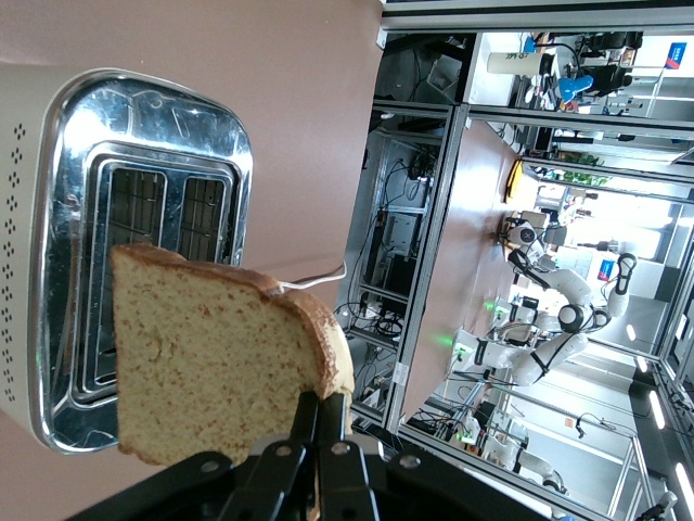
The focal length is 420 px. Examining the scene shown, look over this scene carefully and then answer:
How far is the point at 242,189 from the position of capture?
13.01 inches

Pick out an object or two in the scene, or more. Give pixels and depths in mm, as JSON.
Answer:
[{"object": "bread", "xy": [207, 364], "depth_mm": 174}, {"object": "toaster", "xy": [85, 228], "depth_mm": 234}]

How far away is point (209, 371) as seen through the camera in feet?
0.571

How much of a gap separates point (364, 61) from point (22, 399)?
27.94 inches

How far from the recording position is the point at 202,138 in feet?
0.931

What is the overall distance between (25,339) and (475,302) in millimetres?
2143

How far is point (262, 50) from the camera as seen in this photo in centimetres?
54.1

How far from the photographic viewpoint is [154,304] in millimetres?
177

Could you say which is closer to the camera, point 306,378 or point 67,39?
point 306,378

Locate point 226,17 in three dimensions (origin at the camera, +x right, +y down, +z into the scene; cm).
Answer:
(-14.3, -28.3, 48.2)

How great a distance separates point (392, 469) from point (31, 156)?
0.235 metres

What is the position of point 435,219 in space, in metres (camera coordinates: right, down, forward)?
(0.286, -0.142, 1.404)

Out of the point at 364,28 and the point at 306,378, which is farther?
the point at 364,28

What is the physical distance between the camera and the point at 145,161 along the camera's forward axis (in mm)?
253

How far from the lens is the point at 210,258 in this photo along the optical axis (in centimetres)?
32.5

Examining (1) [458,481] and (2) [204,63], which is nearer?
(1) [458,481]

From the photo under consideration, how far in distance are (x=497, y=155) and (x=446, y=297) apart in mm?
667

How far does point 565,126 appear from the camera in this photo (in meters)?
1.295
